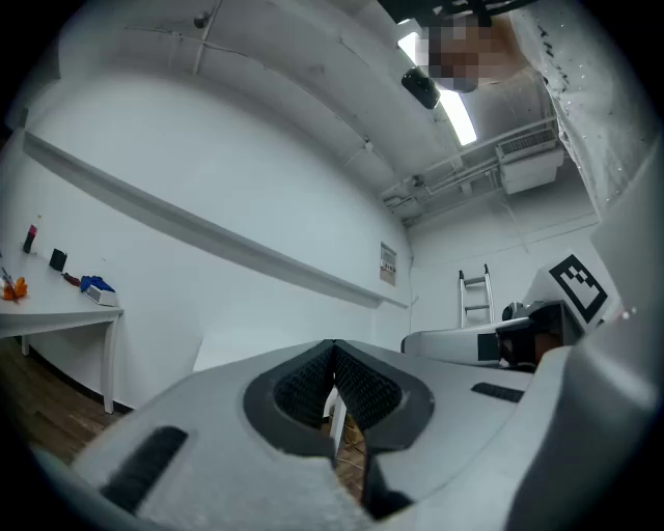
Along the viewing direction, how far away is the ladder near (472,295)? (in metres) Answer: 1.651 m, roughly.
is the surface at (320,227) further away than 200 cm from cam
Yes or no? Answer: No
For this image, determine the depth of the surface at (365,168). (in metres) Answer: Around 2.079 m.
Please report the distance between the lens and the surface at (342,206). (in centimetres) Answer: The surface at (342,206) sits about 177.7 cm away.
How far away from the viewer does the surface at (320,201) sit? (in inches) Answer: About 61.3 in.
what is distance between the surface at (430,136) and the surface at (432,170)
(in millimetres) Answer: Approximately 559 mm.
